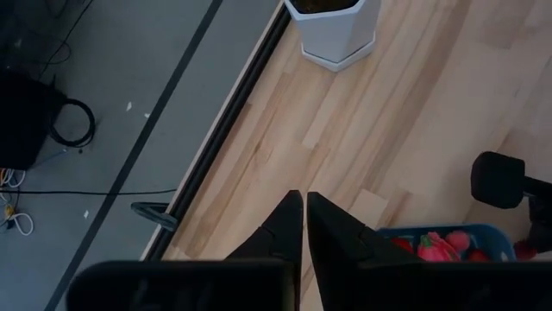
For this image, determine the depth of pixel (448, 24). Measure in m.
Roughly 0.43 m
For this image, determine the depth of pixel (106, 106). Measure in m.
Roughly 1.82 m
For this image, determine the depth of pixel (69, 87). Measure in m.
Roughly 1.98 m
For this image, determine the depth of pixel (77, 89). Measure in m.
Roughly 1.95 m
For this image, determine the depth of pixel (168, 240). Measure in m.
Roughly 0.50 m
